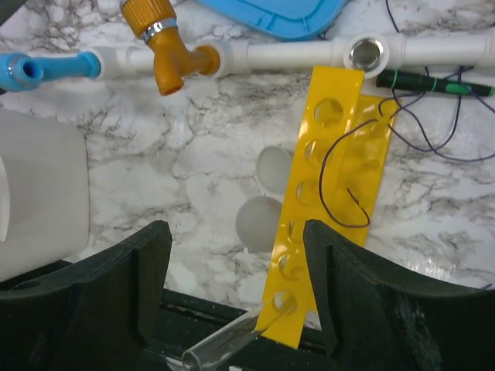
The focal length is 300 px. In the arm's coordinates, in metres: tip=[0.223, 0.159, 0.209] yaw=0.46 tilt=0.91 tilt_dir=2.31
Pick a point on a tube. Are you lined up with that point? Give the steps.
Tube: pixel (213, 351)
Where the gripper would land if lowered straight down: (285, 210)
Gap right in the picture: about -0.028 m
Gap up in the picture: about -0.082 m
Picture right, in the arm's axes = (cos(yaw), sin(yaw)) = (cos(0.46), sin(0.46)) = (0.896, 0.444)
Picture up, in the arm's axes = (-sin(yaw), cos(yaw)) = (-0.444, 0.896)
Move = gap right * picture right + gap up * picture up = -0.028 * (0.896, 0.444) + (-0.082) * (-0.444, 0.896) = (0.011, -0.086) m
Target = tip + move = (0.223, 0.159) + (0.011, -0.086) = (0.234, 0.073) m
Length of the move = sqrt(0.011^2 + (-0.086)^2) = 0.087 m
Lined up (within 0.02 m)? 0.087 >= 0.02, so no
